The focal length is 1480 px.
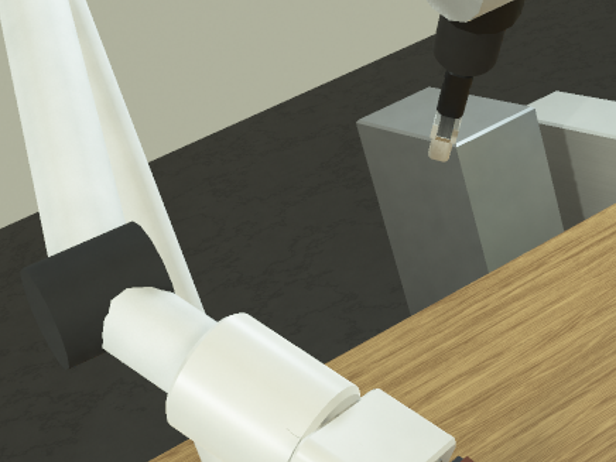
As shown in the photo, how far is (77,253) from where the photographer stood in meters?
0.751

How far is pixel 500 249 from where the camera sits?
84.91 inches

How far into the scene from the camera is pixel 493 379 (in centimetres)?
160.8

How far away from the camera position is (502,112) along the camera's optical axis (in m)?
2.151

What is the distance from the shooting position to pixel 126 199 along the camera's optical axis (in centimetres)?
109.3

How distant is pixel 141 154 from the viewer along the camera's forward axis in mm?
1102

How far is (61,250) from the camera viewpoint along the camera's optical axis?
76.8 centimetres

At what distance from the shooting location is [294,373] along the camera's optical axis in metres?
0.705

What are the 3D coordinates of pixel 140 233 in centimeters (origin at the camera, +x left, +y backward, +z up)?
(8.5, -75.8, -0.1)

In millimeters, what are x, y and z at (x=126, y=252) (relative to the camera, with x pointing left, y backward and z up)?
(91, -749, -11)

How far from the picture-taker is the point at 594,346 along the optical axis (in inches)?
63.36

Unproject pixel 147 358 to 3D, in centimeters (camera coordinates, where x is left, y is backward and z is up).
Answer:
(7.9, -73.3, -6.2)
